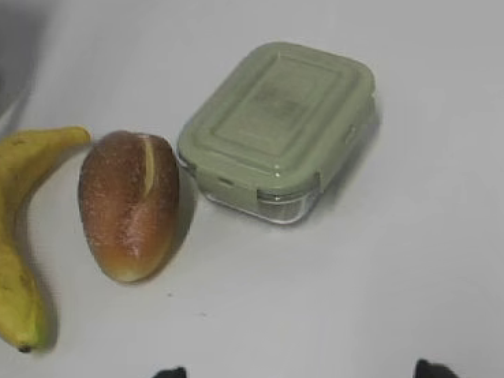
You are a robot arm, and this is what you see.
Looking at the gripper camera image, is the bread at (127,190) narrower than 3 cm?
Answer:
No.
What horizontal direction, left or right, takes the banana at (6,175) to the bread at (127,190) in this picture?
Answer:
Right.
